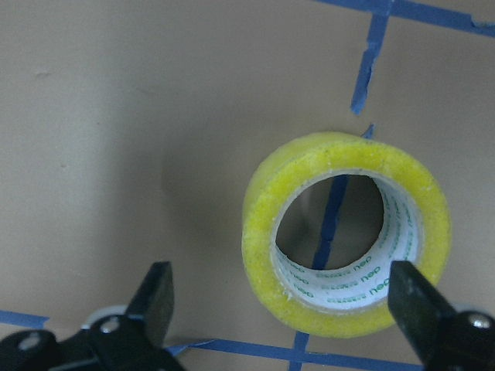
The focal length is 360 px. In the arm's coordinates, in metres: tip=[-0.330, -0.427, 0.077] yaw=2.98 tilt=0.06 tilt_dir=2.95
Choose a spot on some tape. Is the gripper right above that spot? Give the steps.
Tape: pixel (334, 303)
Where the gripper would land: (273, 247)
Offset right in the image ≈ 0.036 m
Offset up in the image ≈ -0.039 m
Image right, in the arm's axes = (cos(yaw), sin(yaw)) = (cos(2.98), sin(2.98)) = (-0.987, 0.161)
Image up, in the arm's axes = (-sin(yaw), cos(yaw)) = (-0.161, -0.987)
Move = offset right × image right + offset up × image up = 0.036 × (-0.987, 0.161) + (-0.039) × (-0.161, -0.987) = (-0.029, 0.044) m
Goal = tip + move = (-0.330, -0.427) + (-0.029, 0.044) = (-0.359, -0.383) m
Length of the move = √((-0.029)² + 0.044²) = 0.053 m
Lined up (within 0.02 m)? 0.053 ≥ 0.02, so no
